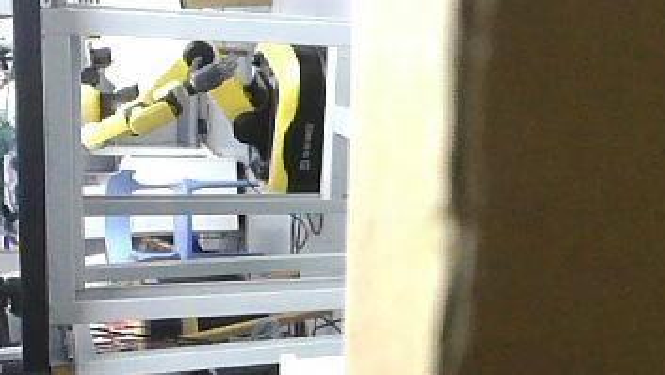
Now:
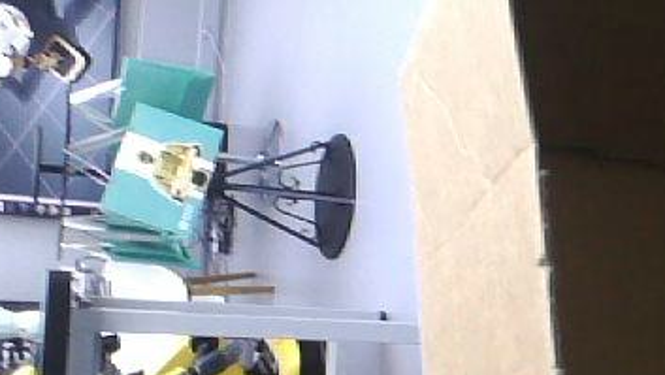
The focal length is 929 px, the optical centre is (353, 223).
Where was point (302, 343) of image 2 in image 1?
[301, 55]
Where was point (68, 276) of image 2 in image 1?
out of view
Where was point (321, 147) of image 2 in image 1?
out of view
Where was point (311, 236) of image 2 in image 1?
out of view
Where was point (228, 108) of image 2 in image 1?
out of view
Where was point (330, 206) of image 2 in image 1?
out of view
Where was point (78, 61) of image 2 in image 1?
out of view
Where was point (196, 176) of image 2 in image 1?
out of view
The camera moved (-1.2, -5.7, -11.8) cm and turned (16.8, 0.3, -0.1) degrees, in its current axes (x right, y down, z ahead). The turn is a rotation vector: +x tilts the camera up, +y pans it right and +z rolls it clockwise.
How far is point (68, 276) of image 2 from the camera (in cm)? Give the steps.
Same point in image 1: out of view, so can't triangulate
Estimated depth ≈ 181.5 cm
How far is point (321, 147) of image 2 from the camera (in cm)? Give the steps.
Same point in image 1: out of view, so can't triangulate
Estimated depth ≈ 381.2 cm
